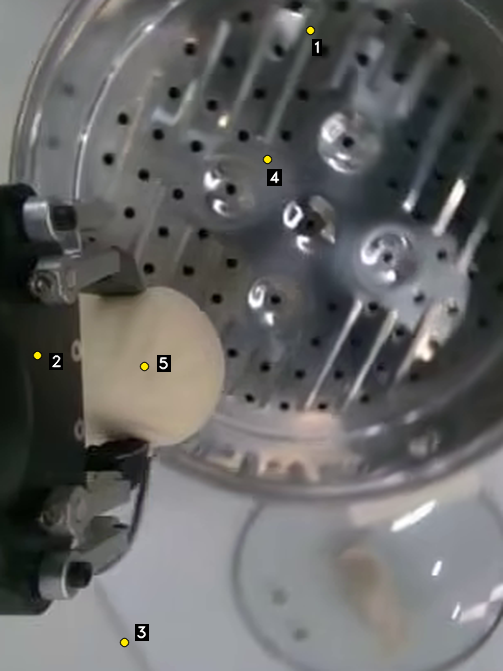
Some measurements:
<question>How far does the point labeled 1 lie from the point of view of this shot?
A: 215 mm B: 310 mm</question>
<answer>B: 310 mm</answer>
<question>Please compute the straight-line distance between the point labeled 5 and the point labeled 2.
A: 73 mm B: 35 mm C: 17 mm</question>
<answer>A: 73 mm</answer>
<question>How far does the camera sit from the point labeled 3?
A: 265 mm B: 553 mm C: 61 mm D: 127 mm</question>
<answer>B: 553 mm</answer>
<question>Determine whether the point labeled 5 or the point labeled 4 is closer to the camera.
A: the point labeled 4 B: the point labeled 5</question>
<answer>B: the point labeled 5</answer>
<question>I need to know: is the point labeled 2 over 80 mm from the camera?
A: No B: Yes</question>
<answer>B: Yes</answer>
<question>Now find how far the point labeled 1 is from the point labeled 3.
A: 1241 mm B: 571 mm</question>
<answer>B: 571 mm</answer>
